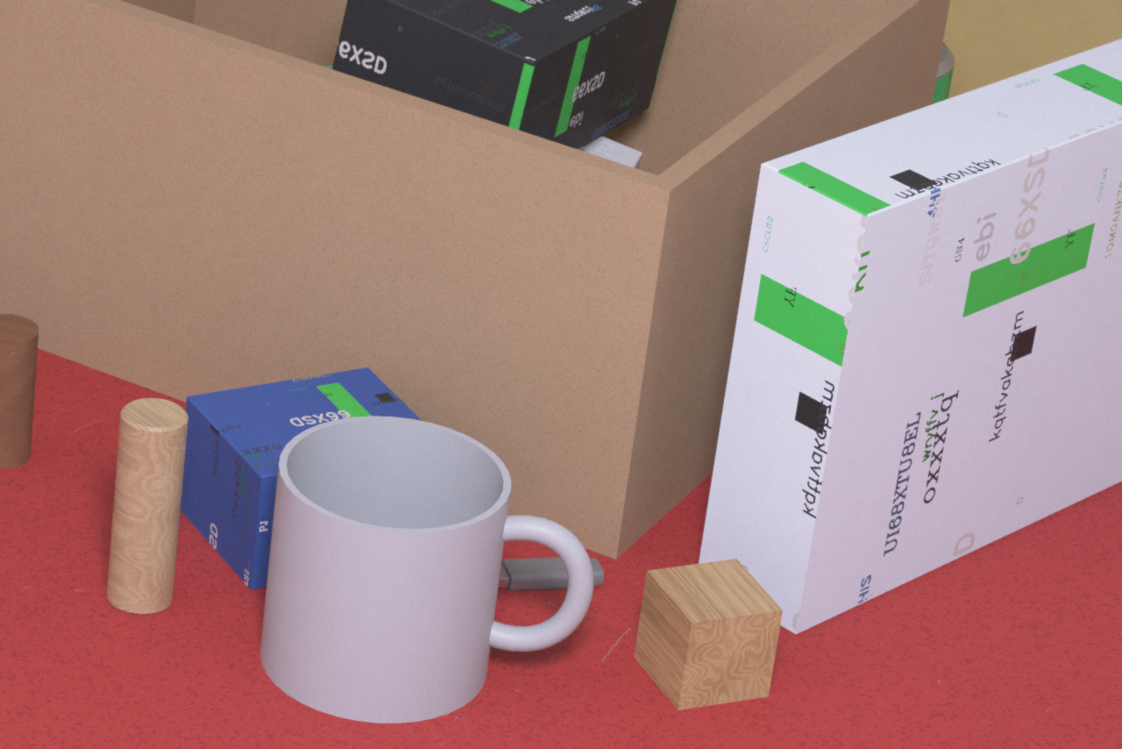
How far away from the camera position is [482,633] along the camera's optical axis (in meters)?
1.557

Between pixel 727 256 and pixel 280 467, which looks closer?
pixel 280 467

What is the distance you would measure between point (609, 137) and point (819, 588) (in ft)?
1.240

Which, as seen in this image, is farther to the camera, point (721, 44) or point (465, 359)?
point (721, 44)

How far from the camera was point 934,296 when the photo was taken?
161.1cm

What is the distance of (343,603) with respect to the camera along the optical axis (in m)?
1.525

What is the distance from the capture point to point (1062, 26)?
2.199 m

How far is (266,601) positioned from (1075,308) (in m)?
0.374

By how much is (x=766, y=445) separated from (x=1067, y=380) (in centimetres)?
16.5

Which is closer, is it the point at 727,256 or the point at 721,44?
the point at 727,256

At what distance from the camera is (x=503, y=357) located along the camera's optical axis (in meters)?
1.666

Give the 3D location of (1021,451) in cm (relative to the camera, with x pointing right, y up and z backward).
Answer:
(19.5, -3.3, -171.3)

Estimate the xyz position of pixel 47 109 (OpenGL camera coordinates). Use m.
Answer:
(-0.220, 0.113, -1.728)

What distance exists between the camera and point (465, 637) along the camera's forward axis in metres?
1.546

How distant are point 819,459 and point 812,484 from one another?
1.2 centimetres

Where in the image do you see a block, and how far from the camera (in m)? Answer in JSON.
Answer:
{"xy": [707, 633], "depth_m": 1.568}

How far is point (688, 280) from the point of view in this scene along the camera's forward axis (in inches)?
64.97

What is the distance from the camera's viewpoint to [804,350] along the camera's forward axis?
1.594 m

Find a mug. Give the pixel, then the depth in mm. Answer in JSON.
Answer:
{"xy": [397, 588], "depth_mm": 1519}
